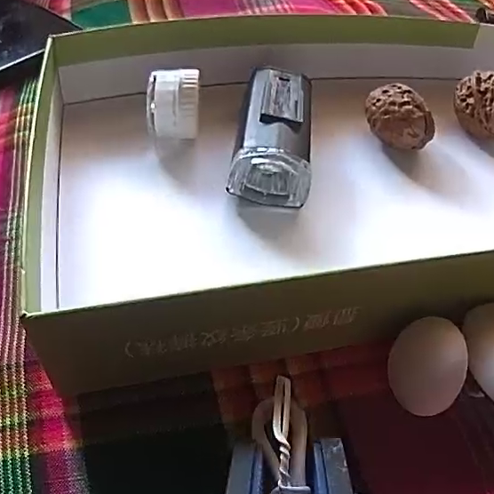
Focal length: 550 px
Query: If a laser pointer held at the dark flashlight put its dot on the egg @ (426, 366), in which direction across the image was it shining, left or right?
[A] left [B] right
Result: B
Query: Working right-to-left across the frame, which of the white cap @ (174, 103) and the dark flashlight gets handled last, the dark flashlight or the white cap @ (174, 103)?
[A] the dark flashlight [B] the white cap
Result: B
Query: To pan the camera from the egg @ (426, 366) toward the white cap @ (174, 103), which way should it turn, left or right?
[A] right [B] left
Result: B
